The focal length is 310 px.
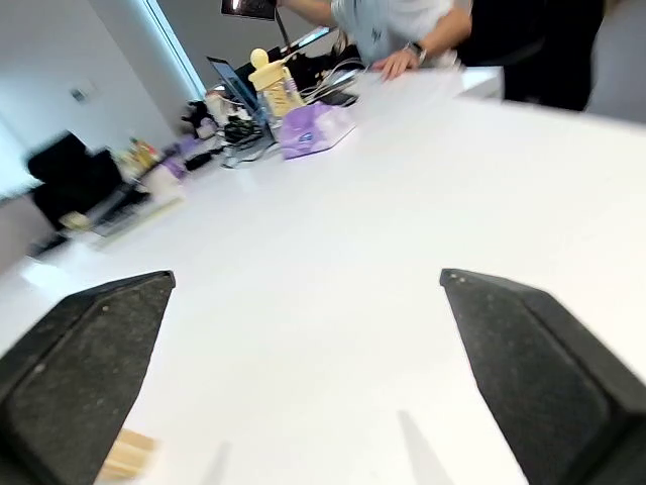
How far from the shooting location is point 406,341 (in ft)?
0.56

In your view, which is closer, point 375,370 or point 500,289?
point 500,289

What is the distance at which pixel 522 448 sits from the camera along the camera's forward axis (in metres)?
0.06

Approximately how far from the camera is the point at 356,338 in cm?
18.4

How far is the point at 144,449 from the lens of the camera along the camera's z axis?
0.569 ft

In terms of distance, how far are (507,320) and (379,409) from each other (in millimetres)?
101

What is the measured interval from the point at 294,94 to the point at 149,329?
64.1 centimetres

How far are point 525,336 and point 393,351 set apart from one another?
0.371 ft

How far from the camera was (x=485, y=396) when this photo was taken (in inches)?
3.01

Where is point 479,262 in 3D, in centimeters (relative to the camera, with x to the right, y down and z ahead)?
(10.2, 0.2, 19.5)

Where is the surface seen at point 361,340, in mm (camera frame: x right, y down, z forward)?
(25, 48, 183)

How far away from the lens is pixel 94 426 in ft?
0.20

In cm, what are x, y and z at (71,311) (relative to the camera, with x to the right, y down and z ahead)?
(-5.2, 1.1, 6.4)

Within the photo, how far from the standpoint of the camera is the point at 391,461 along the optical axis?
129mm

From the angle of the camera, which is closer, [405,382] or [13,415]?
[13,415]

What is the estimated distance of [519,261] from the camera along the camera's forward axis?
0.605 ft

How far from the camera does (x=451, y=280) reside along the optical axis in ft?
0.30

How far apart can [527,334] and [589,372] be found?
0.01 meters

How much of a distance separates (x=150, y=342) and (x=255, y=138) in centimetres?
78.6

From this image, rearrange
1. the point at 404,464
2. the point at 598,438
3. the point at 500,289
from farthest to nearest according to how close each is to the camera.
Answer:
the point at 404,464
the point at 500,289
the point at 598,438

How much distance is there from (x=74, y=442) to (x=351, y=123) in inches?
23.43

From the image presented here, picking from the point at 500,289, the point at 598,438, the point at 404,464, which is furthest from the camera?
the point at 404,464
